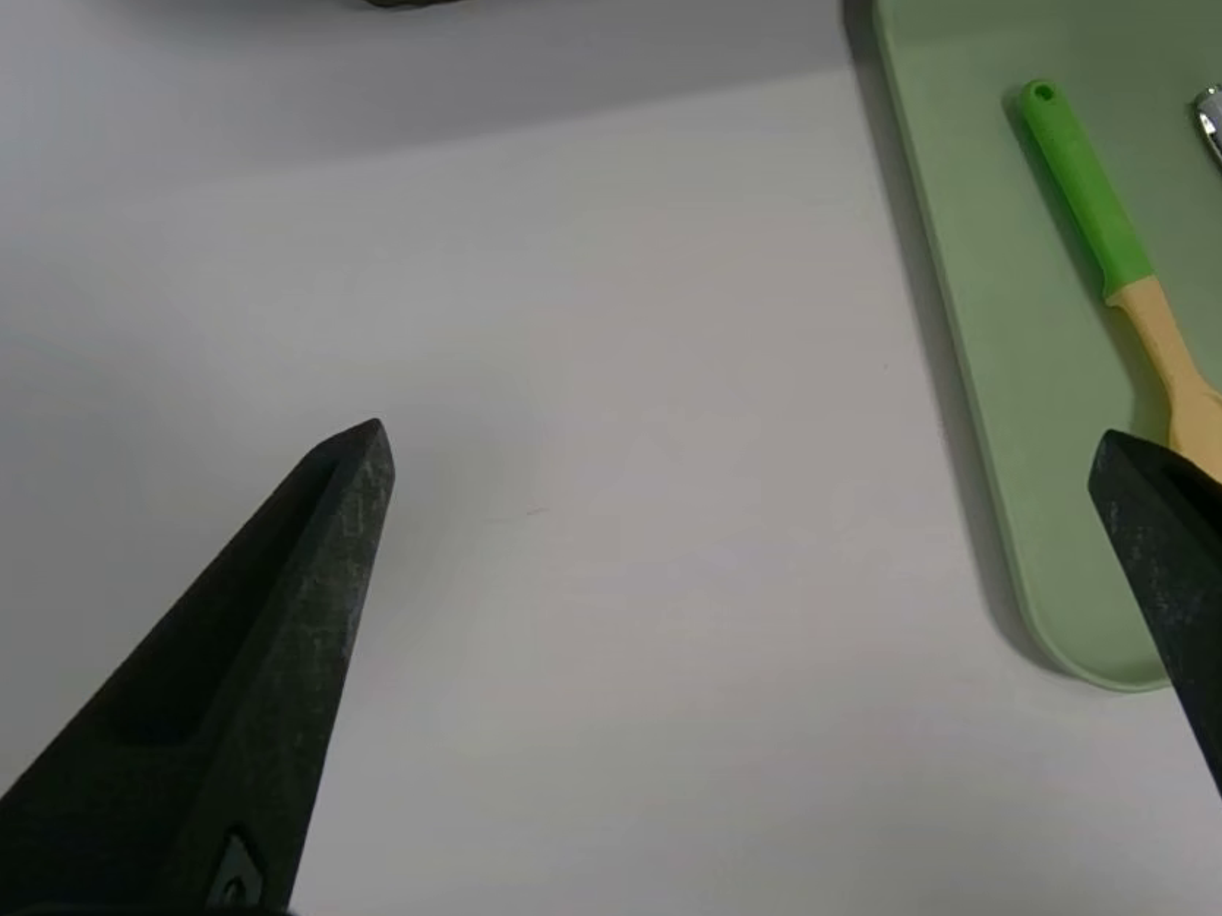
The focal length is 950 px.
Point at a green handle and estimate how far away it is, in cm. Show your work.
Position in the image: (1048, 111)
Endpoints: (1034, 81), (1129, 283)
Apparent span = sqrt((1129 - 1034)**2 + (283 - 81)**2) = 223 px
Real span ~ 7.8 cm
Distance = focal length * real span / apparent span = 950 * 7.8 / 223 = 33.2 cm
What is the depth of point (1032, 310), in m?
0.315
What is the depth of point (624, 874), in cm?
28.8
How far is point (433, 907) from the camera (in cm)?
28.5
